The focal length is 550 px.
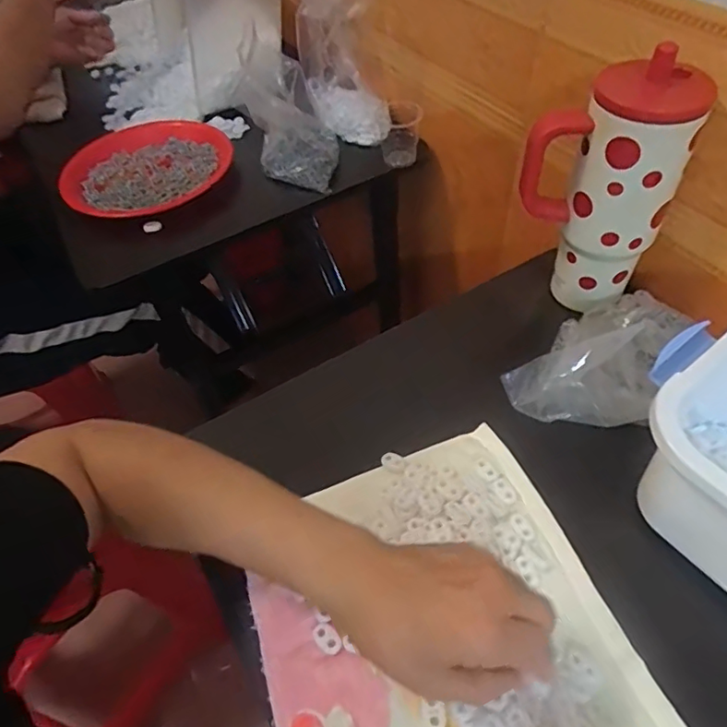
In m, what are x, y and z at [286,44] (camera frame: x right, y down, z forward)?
(-0.125, -0.515, 0.887)

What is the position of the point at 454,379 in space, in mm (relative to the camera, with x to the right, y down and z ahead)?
(96, 17, 581)

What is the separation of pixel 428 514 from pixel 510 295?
10.25 inches

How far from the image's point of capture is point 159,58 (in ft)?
3.516

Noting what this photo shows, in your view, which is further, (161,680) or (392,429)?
(161,680)

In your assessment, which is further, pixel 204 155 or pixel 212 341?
pixel 212 341

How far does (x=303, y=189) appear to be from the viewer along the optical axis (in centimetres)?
76.1

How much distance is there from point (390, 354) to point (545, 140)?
0.783 ft

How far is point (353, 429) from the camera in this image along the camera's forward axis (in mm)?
576

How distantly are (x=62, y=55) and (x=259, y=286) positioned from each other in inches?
22.38

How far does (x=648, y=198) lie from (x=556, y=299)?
14.4cm

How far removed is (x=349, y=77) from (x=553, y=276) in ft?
1.579

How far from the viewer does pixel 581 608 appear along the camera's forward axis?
1.256 ft

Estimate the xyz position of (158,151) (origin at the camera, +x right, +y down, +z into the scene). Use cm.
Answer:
(-31.8, -32.8, 85.0)

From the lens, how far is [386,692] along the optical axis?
35.9cm

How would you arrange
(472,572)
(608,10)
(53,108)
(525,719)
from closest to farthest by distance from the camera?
(472,572)
(525,719)
(608,10)
(53,108)

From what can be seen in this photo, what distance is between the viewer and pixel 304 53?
2.540 ft

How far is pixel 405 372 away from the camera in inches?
22.23

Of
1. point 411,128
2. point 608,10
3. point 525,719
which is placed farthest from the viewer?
point 411,128

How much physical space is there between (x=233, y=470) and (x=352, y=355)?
0.698 ft

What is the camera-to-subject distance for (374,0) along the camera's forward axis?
0.755 metres

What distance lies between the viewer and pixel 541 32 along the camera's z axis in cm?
55.4

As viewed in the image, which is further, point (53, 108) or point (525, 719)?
point (53, 108)
